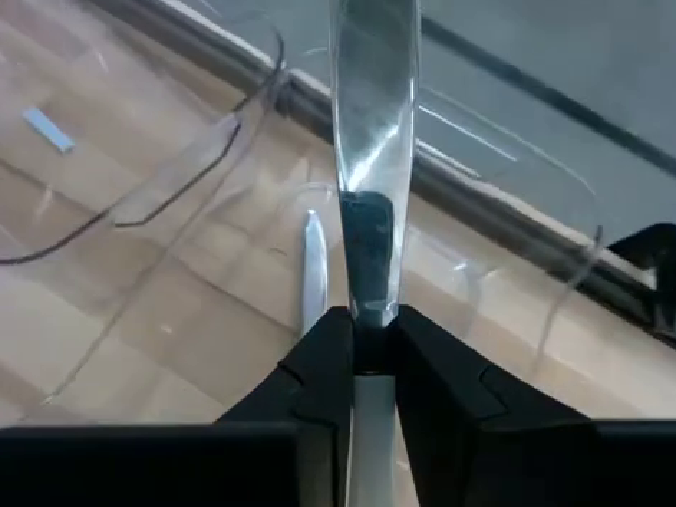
- Which lies at a shorter distance from the camera: the silver blade at (375, 95) or point (429, 157)?
= silver blade at (375, 95)
- camera to the handle at (371, 269) distance pls
I need it in meters. Digits only.
= 0.097
- Not the pixel distance, the real one: how far is point (656, 395) from the handle at (371, 269) (meters)? Digits only.
= 0.303
